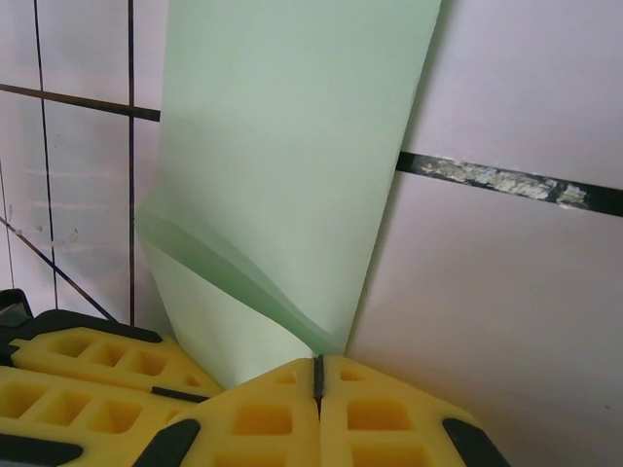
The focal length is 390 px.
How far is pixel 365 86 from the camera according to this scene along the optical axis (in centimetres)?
8.2

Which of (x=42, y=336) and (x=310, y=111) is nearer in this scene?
(x=310, y=111)

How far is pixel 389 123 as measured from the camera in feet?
0.261

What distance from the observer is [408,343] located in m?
0.084

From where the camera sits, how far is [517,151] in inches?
2.57

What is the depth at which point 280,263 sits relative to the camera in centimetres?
10.6

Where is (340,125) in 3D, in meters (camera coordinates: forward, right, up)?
(0.087, 0.007, 0.026)

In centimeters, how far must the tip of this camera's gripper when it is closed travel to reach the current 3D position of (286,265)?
3.1

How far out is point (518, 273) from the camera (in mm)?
68

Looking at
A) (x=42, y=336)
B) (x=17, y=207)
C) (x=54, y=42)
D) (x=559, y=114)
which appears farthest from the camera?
(x=17, y=207)

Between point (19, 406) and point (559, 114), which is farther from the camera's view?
point (19, 406)

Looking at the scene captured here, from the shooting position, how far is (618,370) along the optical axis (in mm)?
61

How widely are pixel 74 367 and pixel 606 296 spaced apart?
0.123 meters

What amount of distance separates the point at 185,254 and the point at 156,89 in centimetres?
5.9

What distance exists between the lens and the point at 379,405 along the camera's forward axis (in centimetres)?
7.0

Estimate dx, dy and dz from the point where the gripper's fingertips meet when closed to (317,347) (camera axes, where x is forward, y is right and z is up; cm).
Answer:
(0.9, 0.0, 0.5)

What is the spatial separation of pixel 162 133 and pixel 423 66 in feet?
0.318

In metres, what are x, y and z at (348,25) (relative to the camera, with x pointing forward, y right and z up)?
(0.082, 0.008, 0.046)

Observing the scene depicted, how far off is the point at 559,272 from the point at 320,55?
6.6 centimetres

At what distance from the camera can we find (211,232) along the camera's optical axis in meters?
0.124

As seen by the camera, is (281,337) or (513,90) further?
(281,337)

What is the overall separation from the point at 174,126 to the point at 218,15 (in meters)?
0.039

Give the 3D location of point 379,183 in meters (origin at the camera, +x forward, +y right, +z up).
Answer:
(0.083, 0.015, 0.012)

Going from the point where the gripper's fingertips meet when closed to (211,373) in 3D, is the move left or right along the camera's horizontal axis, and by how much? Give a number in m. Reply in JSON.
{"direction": "left", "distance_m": 0.032}

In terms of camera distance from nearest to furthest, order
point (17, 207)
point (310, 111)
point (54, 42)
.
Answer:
point (310, 111) → point (54, 42) → point (17, 207)

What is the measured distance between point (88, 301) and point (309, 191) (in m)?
0.169

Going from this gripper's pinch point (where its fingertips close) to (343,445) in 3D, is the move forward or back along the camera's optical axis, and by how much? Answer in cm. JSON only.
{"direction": "back", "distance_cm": 3.6}
